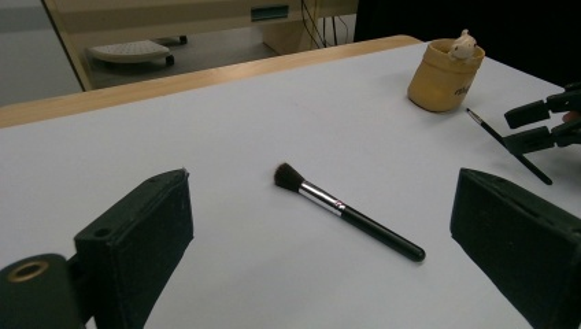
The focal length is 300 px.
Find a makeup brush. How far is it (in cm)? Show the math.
Location: (350, 217)
Edge pixels: (275, 170), (419, 261)
Apparent size = √((419 − 275)² + (261 − 170)²) = 170 px
Actual size ≈ 14.5 cm
Distance = focal length × actual size ÷ apparent size = 300 × 14.5 ÷ 170 = 25.6 cm
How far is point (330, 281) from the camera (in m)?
0.222
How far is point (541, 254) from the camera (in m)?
0.064
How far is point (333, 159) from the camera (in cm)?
32.7
